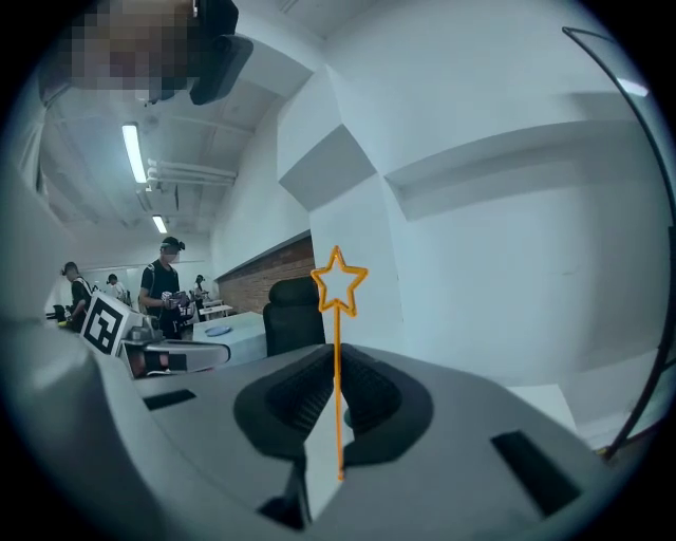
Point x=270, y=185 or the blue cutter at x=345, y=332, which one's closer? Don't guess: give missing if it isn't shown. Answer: missing
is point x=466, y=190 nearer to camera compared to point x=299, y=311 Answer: yes
